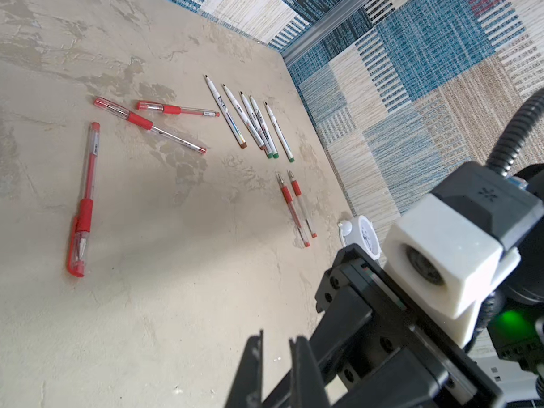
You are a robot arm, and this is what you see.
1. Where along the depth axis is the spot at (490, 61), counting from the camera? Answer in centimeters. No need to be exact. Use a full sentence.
The estimated depth of the spot at (490, 61) from the camera is 61 centimeters.
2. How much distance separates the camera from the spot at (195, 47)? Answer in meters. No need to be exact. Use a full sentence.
In camera coordinates, the spot at (195, 47) has a depth of 0.53 meters.
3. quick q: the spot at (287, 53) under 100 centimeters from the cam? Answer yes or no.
Yes
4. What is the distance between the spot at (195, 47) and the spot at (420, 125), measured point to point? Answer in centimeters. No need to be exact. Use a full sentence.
From the spot at (195, 47) to the spot at (420, 125) it is 54 centimeters.
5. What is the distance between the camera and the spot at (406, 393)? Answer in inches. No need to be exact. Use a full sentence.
In camera coordinates, the spot at (406, 393) has a depth of 5 inches.
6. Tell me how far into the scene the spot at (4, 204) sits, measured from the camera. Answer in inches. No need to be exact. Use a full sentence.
The range from the camera to the spot at (4, 204) is 10 inches.
